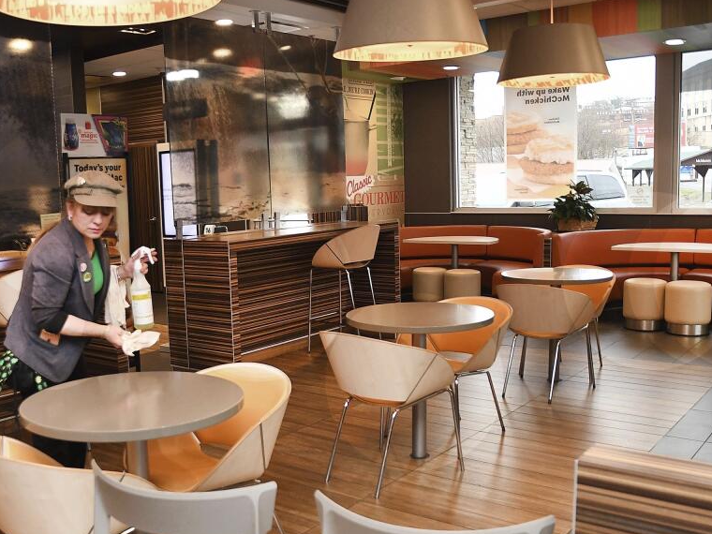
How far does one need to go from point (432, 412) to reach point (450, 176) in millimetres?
6910

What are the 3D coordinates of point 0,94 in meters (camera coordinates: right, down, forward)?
(-2.78, -1.36, 6.07)

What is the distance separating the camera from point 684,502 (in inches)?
64.5

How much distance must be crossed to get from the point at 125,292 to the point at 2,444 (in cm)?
106

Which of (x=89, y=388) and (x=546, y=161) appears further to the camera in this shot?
(x=546, y=161)

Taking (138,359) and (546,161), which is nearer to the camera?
(138,359)

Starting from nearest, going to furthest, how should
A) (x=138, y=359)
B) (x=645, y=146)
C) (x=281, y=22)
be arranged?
(x=138, y=359)
(x=281, y=22)
(x=645, y=146)

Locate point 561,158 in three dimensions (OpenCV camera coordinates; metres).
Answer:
(2.77, -1.46, 11.30)

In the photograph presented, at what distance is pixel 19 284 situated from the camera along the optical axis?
15.8 ft

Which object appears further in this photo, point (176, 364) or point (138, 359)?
point (176, 364)

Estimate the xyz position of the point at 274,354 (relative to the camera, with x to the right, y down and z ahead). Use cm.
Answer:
(-78, 85, 764)

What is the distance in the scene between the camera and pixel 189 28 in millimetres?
7215

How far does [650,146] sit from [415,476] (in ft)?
24.4

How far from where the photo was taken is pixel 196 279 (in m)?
6.80

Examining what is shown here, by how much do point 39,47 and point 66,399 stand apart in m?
4.39

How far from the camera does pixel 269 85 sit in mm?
8196

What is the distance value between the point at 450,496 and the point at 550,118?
820 centimetres

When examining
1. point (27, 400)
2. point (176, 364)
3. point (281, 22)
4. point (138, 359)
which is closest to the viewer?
point (27, 400)

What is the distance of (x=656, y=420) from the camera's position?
5422 mm

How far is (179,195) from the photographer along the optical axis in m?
7.17

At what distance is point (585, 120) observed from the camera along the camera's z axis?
36.3 ft

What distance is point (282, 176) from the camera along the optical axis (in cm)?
842

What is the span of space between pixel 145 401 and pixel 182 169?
468 cm
